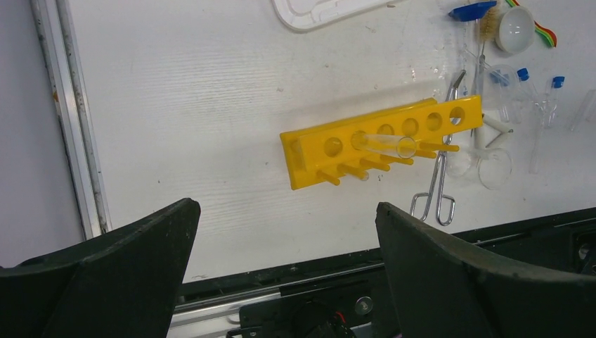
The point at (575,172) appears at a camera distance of 53.4 cm.
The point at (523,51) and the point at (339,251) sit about 40.8 cm from each other.
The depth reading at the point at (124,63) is 35.3 cm.
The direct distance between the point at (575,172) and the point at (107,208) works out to 74.9 cm.
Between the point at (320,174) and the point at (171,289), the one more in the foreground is the point at (171,289).
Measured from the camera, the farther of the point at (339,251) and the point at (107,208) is the point at (339,251).
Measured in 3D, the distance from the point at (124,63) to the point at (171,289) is 32.9 cm.
